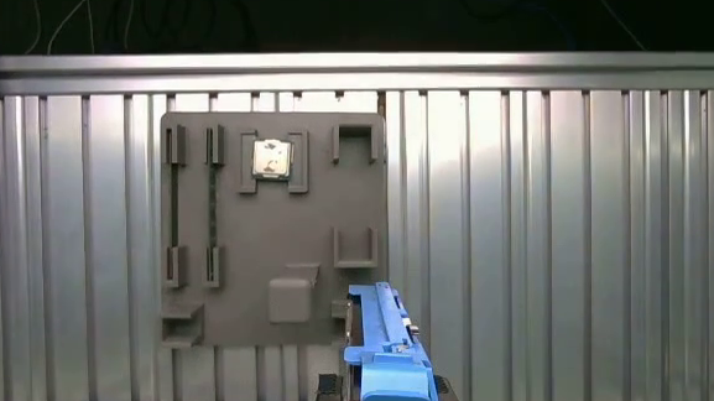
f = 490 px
Of the grey fixture plate and the disk, the one farther from the camera is the grey fixture plate.
Edge to edge, the grey fixture plate spans 0.206 m.
The range from the camera to the ribbed metal table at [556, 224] is 0.469 m.
Straight-line distance, the ribbed metal table to the disk at [386, 379]: 0.393 m.
